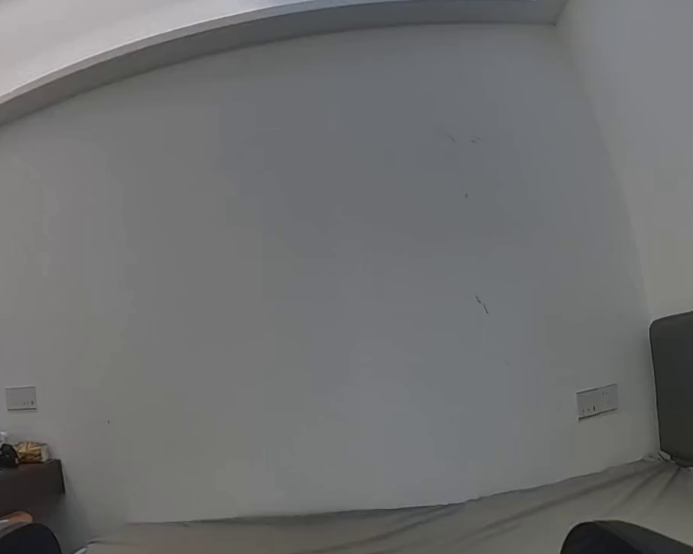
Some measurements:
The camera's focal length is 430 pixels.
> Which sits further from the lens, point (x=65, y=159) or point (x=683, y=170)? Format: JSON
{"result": "point (x=65, y=159)"}
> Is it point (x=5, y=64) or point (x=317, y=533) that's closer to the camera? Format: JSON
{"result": "point (x=317, y=533)"}
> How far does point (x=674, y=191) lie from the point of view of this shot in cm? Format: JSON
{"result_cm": 121}
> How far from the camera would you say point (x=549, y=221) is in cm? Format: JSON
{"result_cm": 150}
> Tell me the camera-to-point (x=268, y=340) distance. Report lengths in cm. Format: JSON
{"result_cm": 142}
